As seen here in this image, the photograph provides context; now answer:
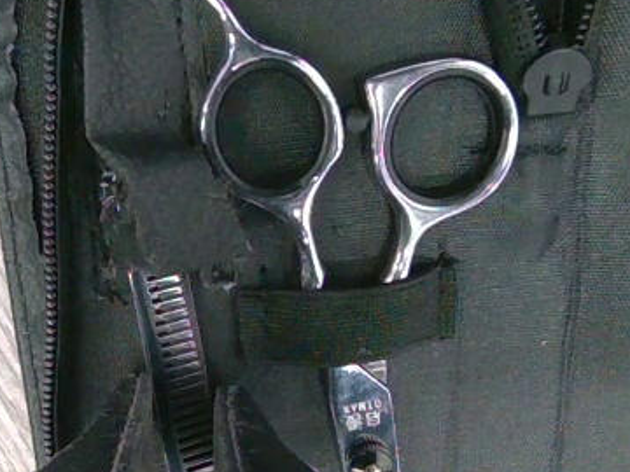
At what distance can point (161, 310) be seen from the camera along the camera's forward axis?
13.6cm

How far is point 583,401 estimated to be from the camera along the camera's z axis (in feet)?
0.53

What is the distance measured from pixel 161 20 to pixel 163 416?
7.1 centimetres

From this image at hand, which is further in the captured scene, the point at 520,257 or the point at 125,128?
the point at 520,257

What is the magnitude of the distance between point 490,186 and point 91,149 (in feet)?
0.23

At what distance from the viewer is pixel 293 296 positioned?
14.1 centimetres

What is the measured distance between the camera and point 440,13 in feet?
0.45

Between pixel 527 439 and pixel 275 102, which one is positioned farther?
pixel 527 439

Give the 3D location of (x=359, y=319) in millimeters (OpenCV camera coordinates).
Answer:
(8, 15, 141)

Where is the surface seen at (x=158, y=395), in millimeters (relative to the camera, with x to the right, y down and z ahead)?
(-29, 30, 138)

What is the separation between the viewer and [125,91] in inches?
5.02

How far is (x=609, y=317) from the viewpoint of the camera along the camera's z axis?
0.15 m

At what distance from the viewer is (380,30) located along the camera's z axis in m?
0.14

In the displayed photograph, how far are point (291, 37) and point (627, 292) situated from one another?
0.08 m

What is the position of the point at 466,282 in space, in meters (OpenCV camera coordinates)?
(0.028, 0.009, 0.152)

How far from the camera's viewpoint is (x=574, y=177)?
14.8cm

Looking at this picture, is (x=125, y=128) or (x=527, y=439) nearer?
(x=125, y=128)

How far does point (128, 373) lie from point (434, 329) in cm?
6.0

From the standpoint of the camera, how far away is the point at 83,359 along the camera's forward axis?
0.462ft

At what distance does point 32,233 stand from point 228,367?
0.04 m

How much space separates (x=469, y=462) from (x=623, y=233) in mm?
56
